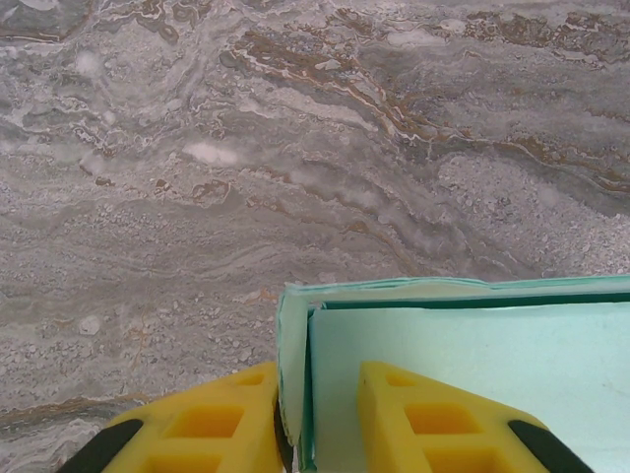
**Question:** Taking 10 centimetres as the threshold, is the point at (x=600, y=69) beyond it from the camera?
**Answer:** Yes.

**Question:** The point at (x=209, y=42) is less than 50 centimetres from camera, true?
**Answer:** Yes.

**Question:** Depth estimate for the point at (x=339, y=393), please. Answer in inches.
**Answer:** 3.6 inches.

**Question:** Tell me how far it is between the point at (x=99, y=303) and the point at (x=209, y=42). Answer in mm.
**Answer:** 180 millimetres.

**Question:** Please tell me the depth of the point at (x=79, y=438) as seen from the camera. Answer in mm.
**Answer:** 181 millimetres.

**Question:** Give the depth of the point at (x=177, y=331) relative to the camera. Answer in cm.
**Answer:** 19.8 centimetres.

